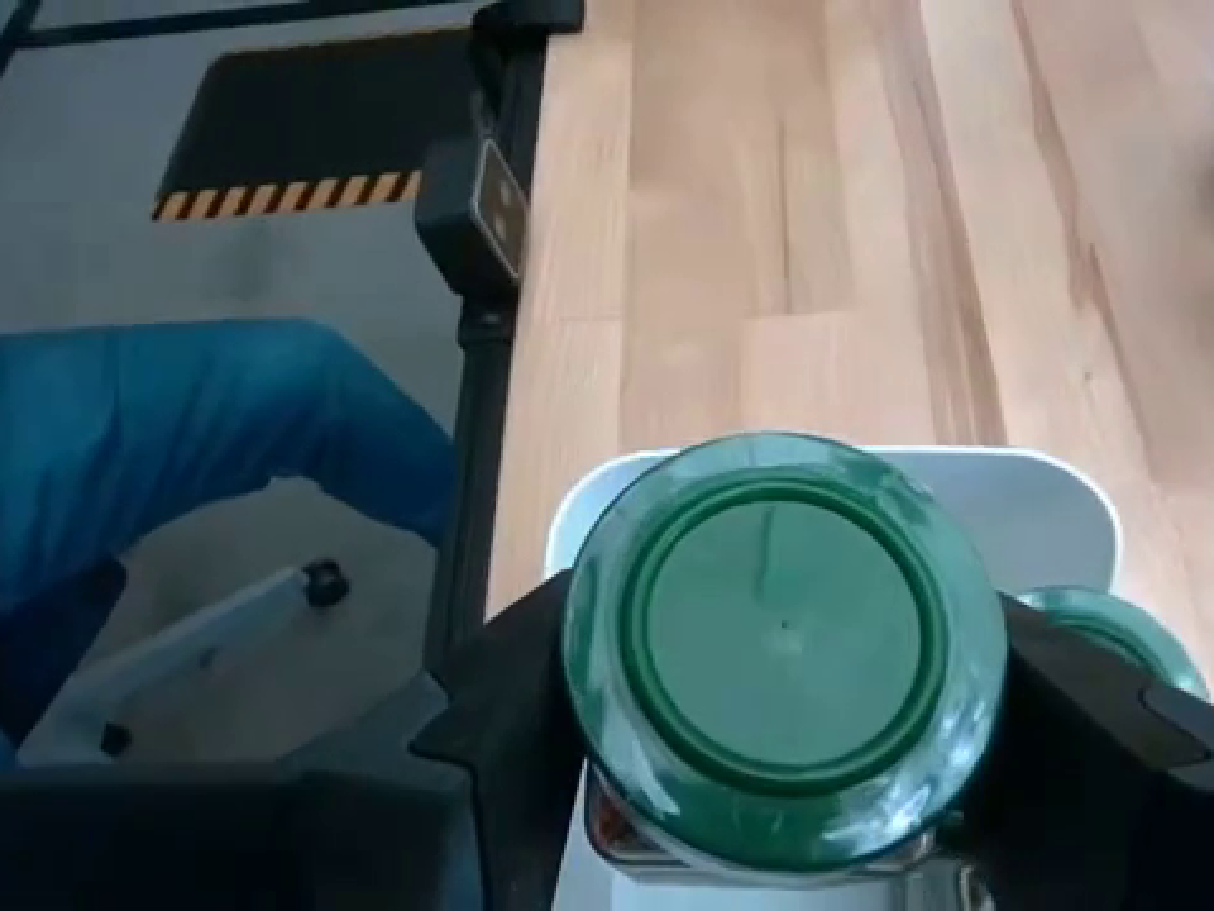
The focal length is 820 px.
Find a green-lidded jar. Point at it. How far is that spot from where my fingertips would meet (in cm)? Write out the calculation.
Where the fingertips would meet: at (763, 599), depth ≈ 10.9 cm
Green-lidded jar: at (785, 631), depth ≈ 7.7 cm
Ahead = object depth − fingertip depth = 7.7 − 10.9 = -3.2 cm
Right of the fingertips ≈ -0.1 cm
Down from the fingertips ≈ -0.2 cm
Total distance = √(ahead² + right² + down²) = √((-3.2)² + (-0.1)² + (-0.2)²) = 3.2 cm
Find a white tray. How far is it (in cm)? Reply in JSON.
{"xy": [1038, 517], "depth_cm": 20.9}
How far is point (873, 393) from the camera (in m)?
0.302
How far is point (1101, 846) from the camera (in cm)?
6.6
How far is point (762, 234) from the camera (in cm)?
34.2
